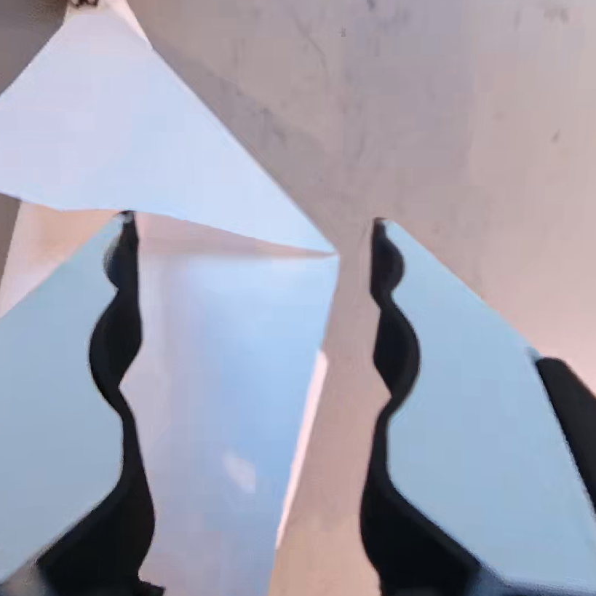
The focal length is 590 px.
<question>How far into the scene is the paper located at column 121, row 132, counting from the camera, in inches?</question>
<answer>8.8 inches</answer>
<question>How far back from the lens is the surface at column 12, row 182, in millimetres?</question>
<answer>234 millimetres</answer>
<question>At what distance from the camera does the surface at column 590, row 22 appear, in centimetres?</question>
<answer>24.8 centimetres</answer>
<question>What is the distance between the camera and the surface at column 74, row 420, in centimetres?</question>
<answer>7.9 centimetres</answer>
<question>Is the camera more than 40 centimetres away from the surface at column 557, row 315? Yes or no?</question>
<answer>no</answer>
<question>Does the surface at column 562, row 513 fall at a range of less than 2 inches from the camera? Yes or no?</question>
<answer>no</answer>
